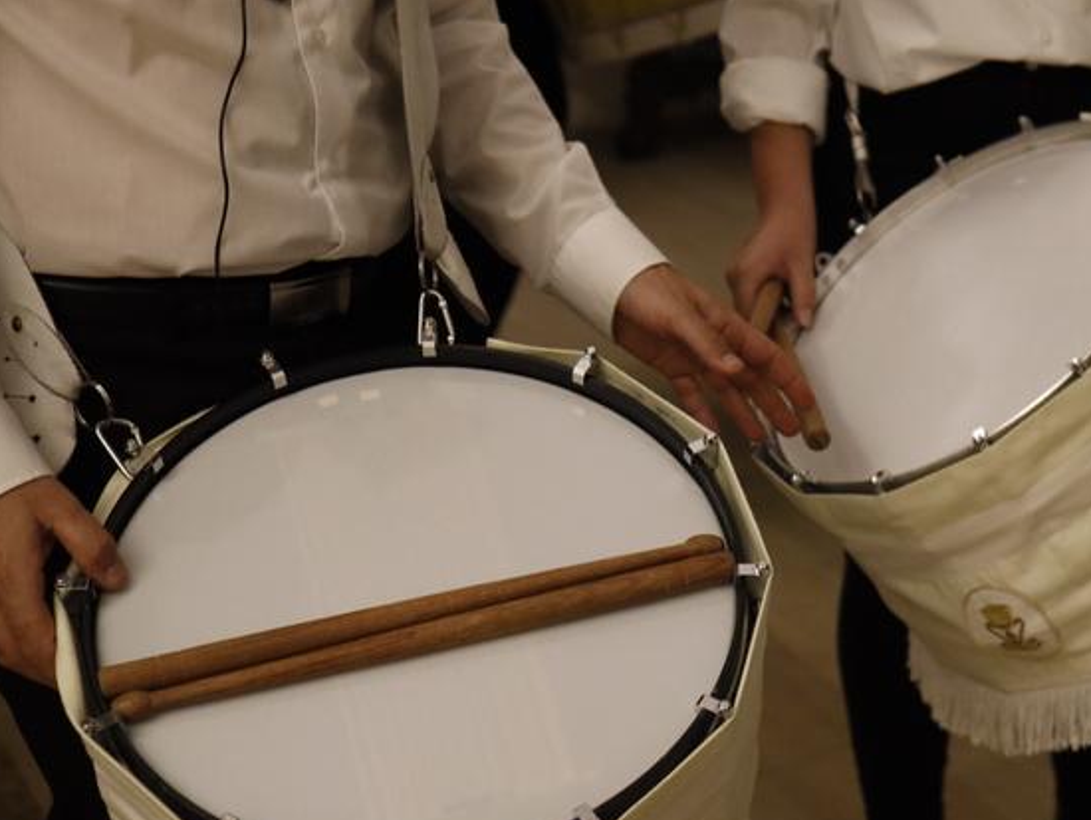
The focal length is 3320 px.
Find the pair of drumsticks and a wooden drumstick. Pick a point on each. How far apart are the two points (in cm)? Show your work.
Pair of drumsticks: pixel (411, 628), depth ≈ 193.8 cm
Wooden drumstick: pixel (441, 634), depth ≈ 193.5 cm
Offset across the image ≈ 1.9 cm
Depth offset = 193.8 − 193.5 = 0.3 cm
Total distance = √(offset across the image² + depth offset²) = √(1.9² + 0.3²) = 1.9 cm
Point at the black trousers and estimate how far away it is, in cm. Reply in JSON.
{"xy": [863, 616], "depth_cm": 274.7}
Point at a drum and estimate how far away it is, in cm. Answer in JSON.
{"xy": [451, 771], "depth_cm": 189.8}
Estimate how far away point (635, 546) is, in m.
2.006
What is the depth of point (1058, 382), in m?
2.258
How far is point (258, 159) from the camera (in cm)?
203.5
